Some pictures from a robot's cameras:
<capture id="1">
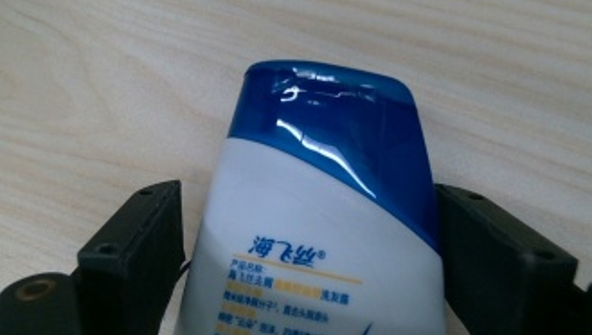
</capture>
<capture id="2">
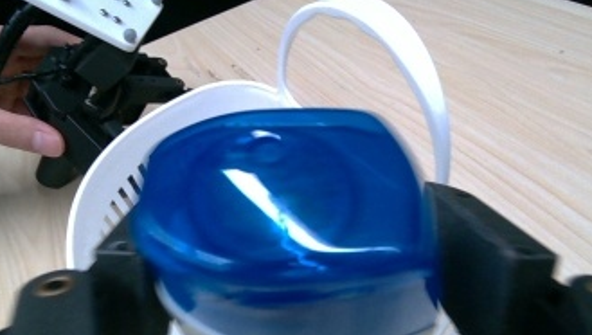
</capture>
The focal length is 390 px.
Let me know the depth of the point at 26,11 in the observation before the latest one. Roughly 5.3 in from the viewpoint.
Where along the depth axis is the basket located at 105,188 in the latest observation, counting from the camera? Its depth is about 6.6 in.
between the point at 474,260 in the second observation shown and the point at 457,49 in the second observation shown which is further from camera That would be the point at 457,49 in the second observation shown.
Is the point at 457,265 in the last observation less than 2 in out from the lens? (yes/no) No.
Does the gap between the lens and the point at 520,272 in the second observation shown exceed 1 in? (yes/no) Yes.
